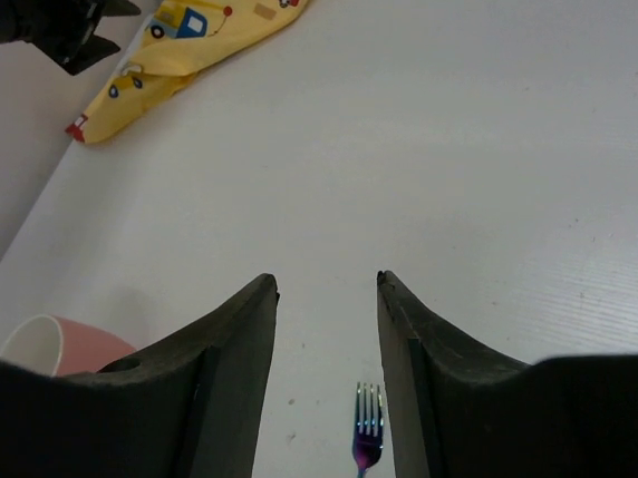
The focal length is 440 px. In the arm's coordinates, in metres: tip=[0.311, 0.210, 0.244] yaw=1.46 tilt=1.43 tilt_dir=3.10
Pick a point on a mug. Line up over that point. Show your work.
Mug: pixel (50, 344)
Spot straight below the gripper: (454, 391)
Offset right in the image ≈ -0.341 m
Offset up in the image ≈ 0.052 m
Image right, in the arm's axes = (cos(yaw), sin(yaw)) = (cos(1.46), sin(1.46)) = (0.111, 0.994)
Image up, in the arm's axes = (-sin(yaw), cos(yaw)) = (-0.994, 0.111)
Move = offset right × image right + offset up × image up = -0.341 × (0.111, 0.994) + 0.052 × (-0.994, 0.111) = (-0.090, -0.333) m
New position = tip + move = (0.311, 0.210) + (-0.090, -0.333) = (0.221, -0.123) m
Distance to move = √((-0.090)² + (-0.333)²) = 0.345 m
Lined up before the move (within 0.02 m)? 0.345 ≥ 0.02, so no
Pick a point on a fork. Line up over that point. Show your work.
Fork: pixel (367, 446)
Spot straight below the gripper: (454, 391)
Offset right in the image ≈ -0.069 m
Offset up in the image ≈ -0.033 m
Image right, in the arm's axes = (cos(yaw), sin(yaw)) = (cos(1.46), sin(1.46)) = (0.111, 0.994)
Image up, in the arm's axes = (-sin(yaw), cos(yaw)) = (-0.994, 0.111)
Move = offset right × image right + offset up × image up = -0.069 × (0.111, 0.994) + (-0.033) × (-0.994, 0.111) = (0.025, -0.072) m
New position = tip + move = (0.311, 0.210) + (0.025, -0.072) = (0.336, 0.138) m
Distance to move = √(0.025² + (-0.072)²) = 0.076 m
Lined up before the move (within 0.02 m)? 0.076 ≥ 0.02, so no
